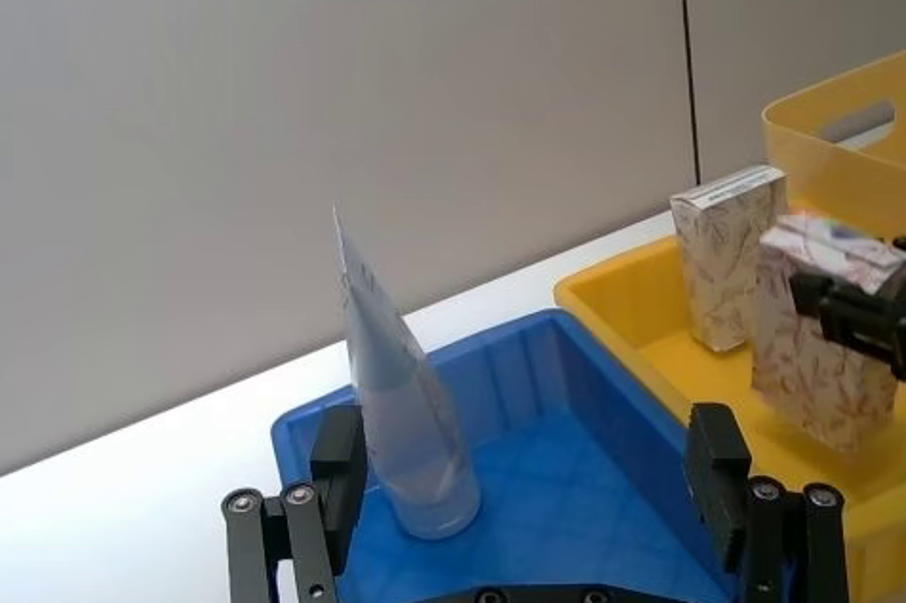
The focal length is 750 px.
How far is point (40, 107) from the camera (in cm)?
46.2
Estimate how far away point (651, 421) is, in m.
0.35
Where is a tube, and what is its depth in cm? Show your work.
Position in the image: (402, 419)
Edge pixels: (355, 387), (429, 363)
Size in pixels = sqrt((429 - 355)**2 + (387 - 363)**2) = 78 px
Physical size ~ 3.6 cm
Distance from the camera = focal length * physical size / size in pixels = 750 * 3.6 / 78 = 34.6 cm
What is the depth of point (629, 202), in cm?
66.7
